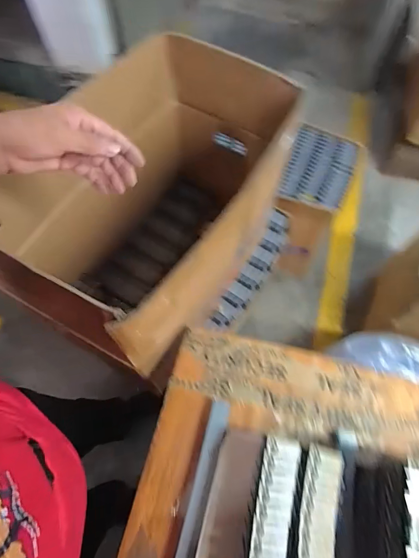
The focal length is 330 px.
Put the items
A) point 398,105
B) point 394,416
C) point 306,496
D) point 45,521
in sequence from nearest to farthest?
point 45,521, point 306,496, point 394,416, point 398,105

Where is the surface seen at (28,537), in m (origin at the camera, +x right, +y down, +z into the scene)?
(-0.155, 0.221, 0.269)

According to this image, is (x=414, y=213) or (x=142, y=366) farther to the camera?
(x=414, y=213)

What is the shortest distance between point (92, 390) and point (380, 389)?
1105mm

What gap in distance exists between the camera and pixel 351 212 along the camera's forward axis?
156.1 centimetres

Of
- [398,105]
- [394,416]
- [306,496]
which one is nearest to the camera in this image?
[306,496]

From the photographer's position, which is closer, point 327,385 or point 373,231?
point 327,385

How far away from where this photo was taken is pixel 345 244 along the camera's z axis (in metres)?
1.594

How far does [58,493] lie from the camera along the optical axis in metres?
0.390

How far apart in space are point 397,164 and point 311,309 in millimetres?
986

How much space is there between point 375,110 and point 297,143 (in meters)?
1.274

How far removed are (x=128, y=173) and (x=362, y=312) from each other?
1.399 meters

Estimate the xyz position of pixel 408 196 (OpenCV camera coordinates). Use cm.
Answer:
(102.5, -42.1, 171.2)

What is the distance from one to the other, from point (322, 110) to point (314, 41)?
0.464 metres

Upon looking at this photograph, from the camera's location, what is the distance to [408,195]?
171.0 centimetres

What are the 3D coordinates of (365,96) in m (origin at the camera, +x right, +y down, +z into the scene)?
(1.002, -1.164, 2.195)

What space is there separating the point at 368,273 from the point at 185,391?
1.302 meters

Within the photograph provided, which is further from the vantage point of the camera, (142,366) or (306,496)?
(142,366)

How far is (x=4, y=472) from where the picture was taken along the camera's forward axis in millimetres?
284

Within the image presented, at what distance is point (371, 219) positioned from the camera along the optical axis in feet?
5.406

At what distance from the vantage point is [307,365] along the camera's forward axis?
591 millimetres

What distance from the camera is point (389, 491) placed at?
403 mm

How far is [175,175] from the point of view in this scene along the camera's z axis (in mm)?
976
